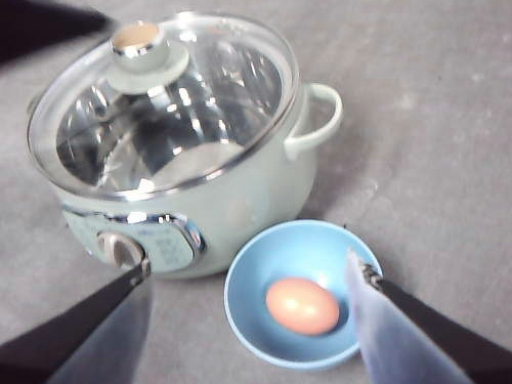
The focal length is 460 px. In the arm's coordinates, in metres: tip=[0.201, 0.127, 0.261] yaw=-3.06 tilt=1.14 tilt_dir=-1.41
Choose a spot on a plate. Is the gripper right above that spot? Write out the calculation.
Plate: pixel (256, 333)
Where the gripper would land: below the image
Offset right in the image ≈ -0.031 m
Offset up in the image ≈ 0.090 m
Image right, in the arm's axes = (cos(yaw), sin(yaw)) = (cos(-3.06), sin(-3.06)) = (-0.997, -0.082)
Image up, in the arm's axes = (-sin(yaw), cos(yaw)) = (0.082, -0.997)
Move = offset right × image right + offset up × image up = -0.031 × (-0.997, -0.082) + 0.090 × (0.082, -0.997) = (0.038, -0.087) m
Target = tip + move = (0.201, 0.127) + (0.038, -0.087) = (0.239, 0.040) m
Length of the move = √(0.038² + (-0.087)²) = 0.095 m
Lined up (within 0.02 m)? 0.095 ≥ 0.02, so no
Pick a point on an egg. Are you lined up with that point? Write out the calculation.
Egg: pixel (302, 306)
Where the gripper would land: below the image
Offset right in the image ≈ 0.007 m
Offset up in the image ≈ 0.105 m
Image right, in the arm's axes = (cos(yaw), sin(yaw)) = (cos(-3.06), sin(-3.06)) = (-0.997, -0.082)
Image up, in the arm's axes = (-sin(yaw), cos(yaw)) = (0.082, -0.997)
Move = offset right × image right + offset up × image up = 0.007 × (-0.997, -0.082) + 0.105 × (0.082, -0.997) = (0.002, -0.105) m
Target = tip + move = (0.201, 0.127) + (0.002, -0.105) = (0.203, 0.022) m
Length of the move = √(0.002² + (-0.105)²) = 0.105 m
Lined up (within 0.02 m)? 0.105 ≥ 0.02, so no
